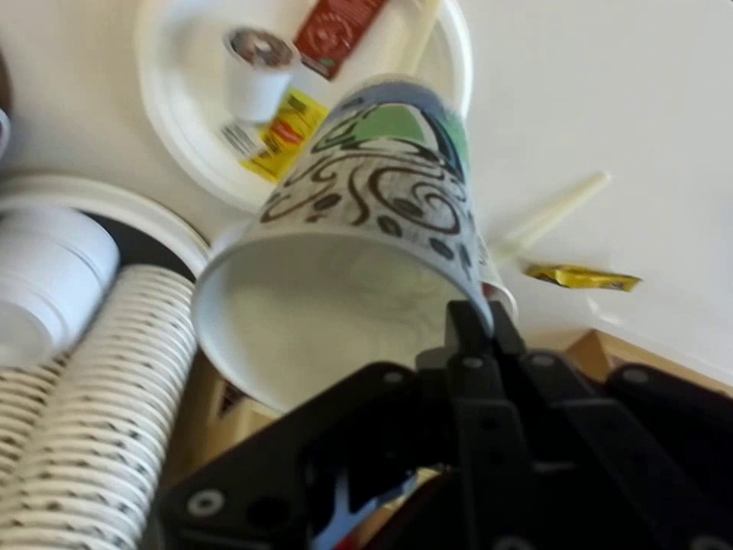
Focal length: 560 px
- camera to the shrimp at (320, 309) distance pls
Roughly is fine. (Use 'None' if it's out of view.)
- None
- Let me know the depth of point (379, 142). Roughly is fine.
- It's 172 mm away.
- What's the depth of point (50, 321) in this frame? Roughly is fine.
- 408 mm, roughly.
